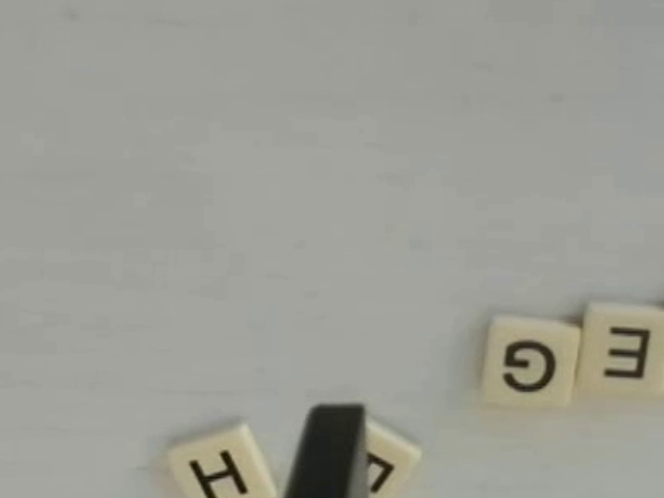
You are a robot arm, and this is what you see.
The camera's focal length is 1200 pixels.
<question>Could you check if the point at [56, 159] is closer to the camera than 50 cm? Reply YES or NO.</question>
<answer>YES</answer>
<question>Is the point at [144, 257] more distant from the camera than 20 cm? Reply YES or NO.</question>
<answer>YES</answer>
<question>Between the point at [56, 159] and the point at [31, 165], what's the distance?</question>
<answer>0.5 cm</answer>
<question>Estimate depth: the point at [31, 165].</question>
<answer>23.7 cm</answer>
